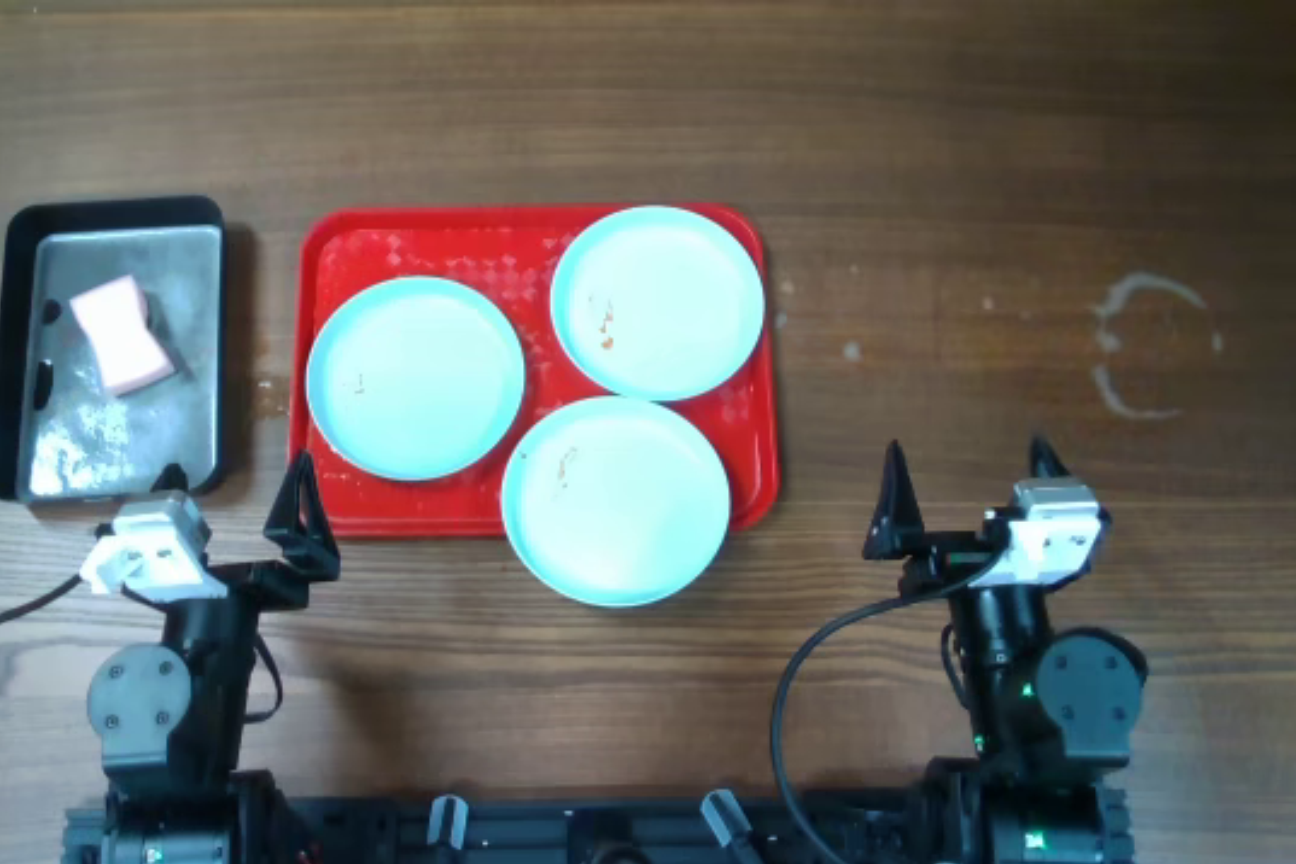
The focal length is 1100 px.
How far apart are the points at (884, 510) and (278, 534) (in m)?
0.398
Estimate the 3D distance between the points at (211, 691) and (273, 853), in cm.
15.1
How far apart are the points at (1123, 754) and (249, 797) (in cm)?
48.4
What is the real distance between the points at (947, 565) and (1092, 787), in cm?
15.1
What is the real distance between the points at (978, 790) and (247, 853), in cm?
42.6
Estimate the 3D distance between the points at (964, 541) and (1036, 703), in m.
0.120
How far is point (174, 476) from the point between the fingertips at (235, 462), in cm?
4.8
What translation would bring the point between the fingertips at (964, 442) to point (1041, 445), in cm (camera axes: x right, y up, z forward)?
4.8, -0.2, -1.1
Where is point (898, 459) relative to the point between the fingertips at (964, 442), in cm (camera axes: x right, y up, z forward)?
-5.1, -1.1, -2.0
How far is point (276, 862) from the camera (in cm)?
71.6
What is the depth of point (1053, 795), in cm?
64.4
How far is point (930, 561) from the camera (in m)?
0.683
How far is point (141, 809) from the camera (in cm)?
64.8
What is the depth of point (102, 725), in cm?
58.7
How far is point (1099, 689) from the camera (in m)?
0.586
